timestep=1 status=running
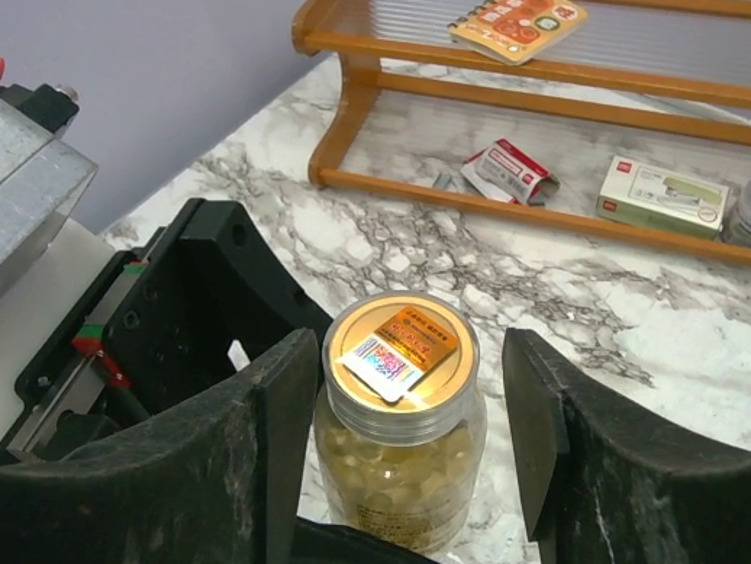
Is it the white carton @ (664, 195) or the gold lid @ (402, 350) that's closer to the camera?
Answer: the gold lid
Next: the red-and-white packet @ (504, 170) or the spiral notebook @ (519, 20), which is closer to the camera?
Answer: the spiral notebook
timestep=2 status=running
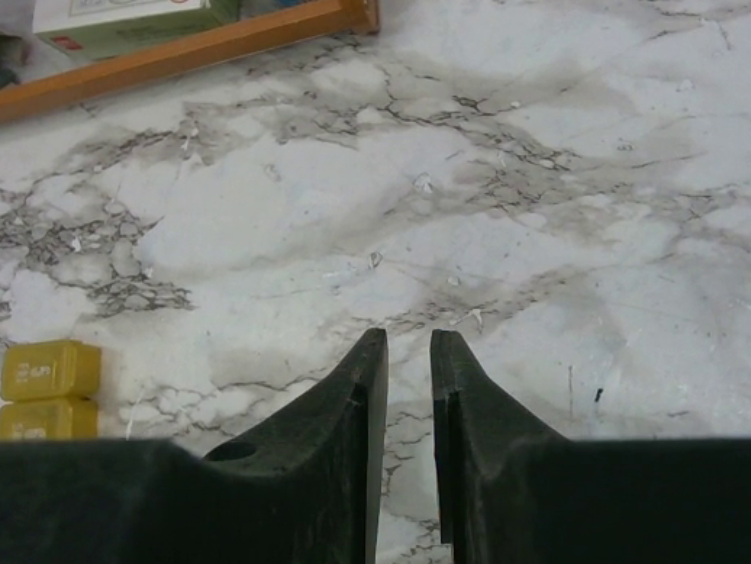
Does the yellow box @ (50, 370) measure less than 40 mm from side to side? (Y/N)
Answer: Y
